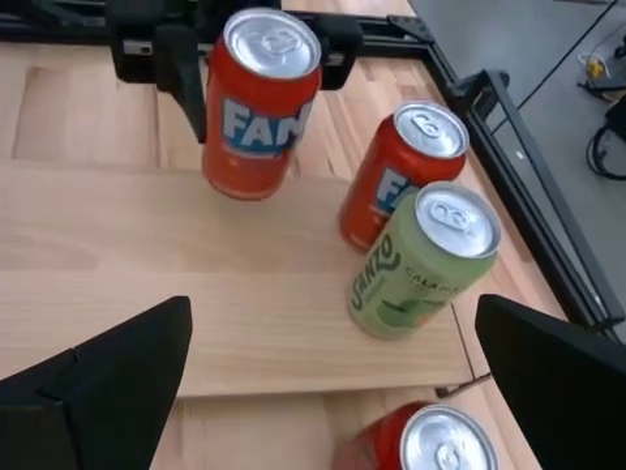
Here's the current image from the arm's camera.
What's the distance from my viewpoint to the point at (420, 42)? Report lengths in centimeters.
64.1

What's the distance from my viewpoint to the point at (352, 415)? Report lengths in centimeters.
33.5

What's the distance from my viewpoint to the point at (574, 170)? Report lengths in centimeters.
199.3

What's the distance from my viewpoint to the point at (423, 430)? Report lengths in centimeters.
22.2

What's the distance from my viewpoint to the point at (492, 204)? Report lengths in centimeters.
50.9

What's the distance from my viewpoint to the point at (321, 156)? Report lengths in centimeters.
49.0

